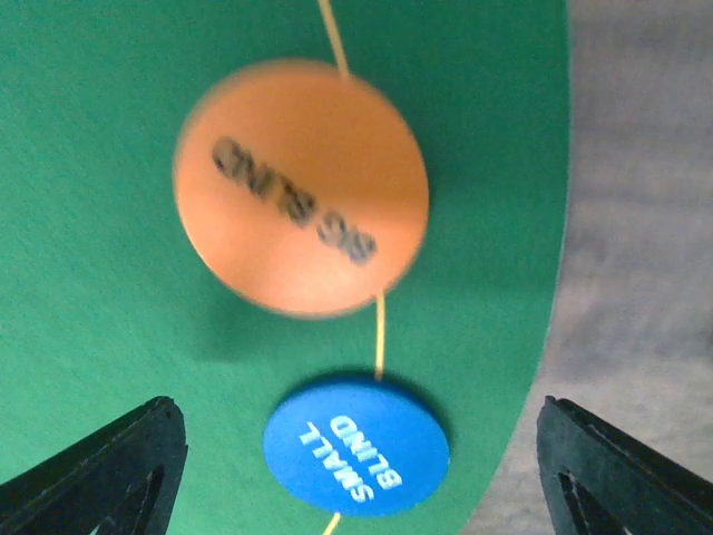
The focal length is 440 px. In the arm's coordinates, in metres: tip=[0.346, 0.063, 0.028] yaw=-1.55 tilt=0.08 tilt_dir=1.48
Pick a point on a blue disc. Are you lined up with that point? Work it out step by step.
Blue disc: pixel (354, 446)
Where the gripper would land: (364, 395)
Error right in the image ~ -0.002 m
Error up in the image ~ -0.017 m
Image right, in the arm's axes = (cos(yaw), sin(yaw)) = (cos(-1.55), sin(-1.55)) = (0.021, -1.000)
Image up, in the arm's axes = (-sin(yaw), cos(yaw)) = (1.000, 0.021)
Move = error right * image right + error up * image up = -0.002 * (0.021, -1.000) + (-0.017) * (1.000, 0.021) = (-0.017, 0.002) m
Goal = tip + move = (0.346, 0.063) + (-0.017, 0.002) = (0.329, 0.065) m
Length of the move = sqrt((-0.017)**2 + 0.002**2) = 0.017 m
Lined up (within 0.02 m)? 0.017 < 0.02, so yes
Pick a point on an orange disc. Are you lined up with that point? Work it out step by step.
Orange disc: pixel (301, 183)
Where the gripper would land: (364, 395)
Error right in the image ~ -0.012 m
Error up in the image ~ 0.051 m
Image right, in the arm's axes = (cos(yaw), sin(yaw)) = (cos(-1.55), sin(-1.55)) = (0.021, -1.000)
Image up, in the arm's axes = (-sin(yaw), cos(yaw)) = (1.000, 0.021)
Move = error right * image right + error up * image up = -0.012 * (0.021, -1.000) + 0.051 * (1.000, 0.021) = (0.051, 0.013) m
Goal = tip + move = (0.346, 0.063) + (0.051, 0.013) = (0.397, 0.076) m
Length of the move = sqrt(0.051**2 + 0.013**2) = 0.053 m
Lined up (within 0.02 m)? 0.053 >= 0.02, so no
